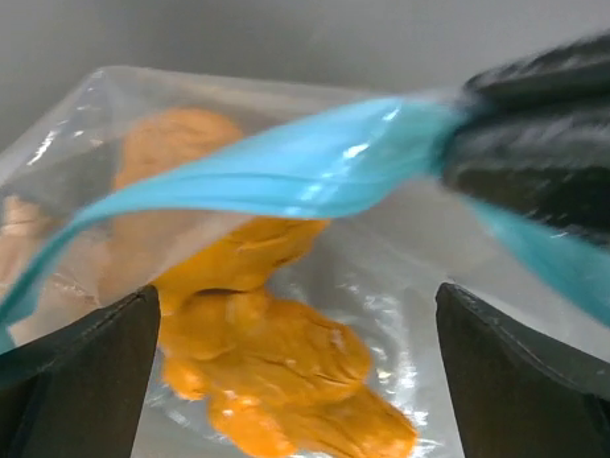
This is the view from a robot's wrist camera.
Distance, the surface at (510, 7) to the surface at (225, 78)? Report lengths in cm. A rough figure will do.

I'd say 11 centimeters.

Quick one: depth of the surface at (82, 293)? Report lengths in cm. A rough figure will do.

Somewhere near 14 centimeters.

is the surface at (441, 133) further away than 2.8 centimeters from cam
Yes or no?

yes

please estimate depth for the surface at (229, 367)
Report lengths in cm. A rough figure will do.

Estimated at 15 centimeters.

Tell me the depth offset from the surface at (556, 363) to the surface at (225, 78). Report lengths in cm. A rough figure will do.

It's 9 centimeters deeper.

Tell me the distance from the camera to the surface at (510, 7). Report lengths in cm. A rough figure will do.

Looks like 19 centimeters.

